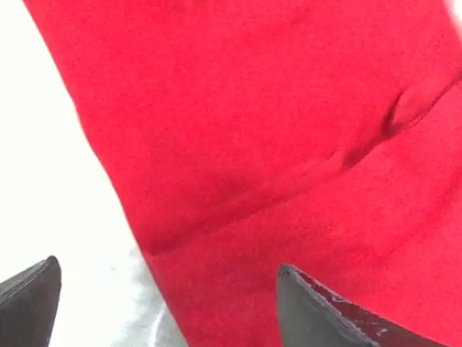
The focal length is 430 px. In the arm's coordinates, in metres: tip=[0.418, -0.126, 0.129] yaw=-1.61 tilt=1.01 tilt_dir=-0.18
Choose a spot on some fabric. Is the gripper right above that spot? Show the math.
Fabric: at (289, 108)
Where the gripper would land: (136, 270)
Gap right in the picture ~ 0.093 m
Gap up in the picture ~ 0.103 m
Picture right, in the arm's axes = (cos(yaw), sin(yaw)) = (cos(-1.61), sin(-1.61)) = (-0.039, -0.999)
Picture up, in the arm's axes = (-sin(yaw), cos(yaw)) = (0.999, -0.039)
Move = gap right * picture right + gap up * picture up = 0.093 * (-0.039, -0.999) + 0.103 * (0.999, -0.039) = (0.099, -0.097) m
New position = tip + move = (0.418, -0.126) + (0.099, -0.097) = (0.517, -0.223) m
Distance to move = sqrt(0.099**2 + (-0.097)**2) = 0.139 m
Lined up (within 0.02 m)? 0.139 >= 0.02, so no
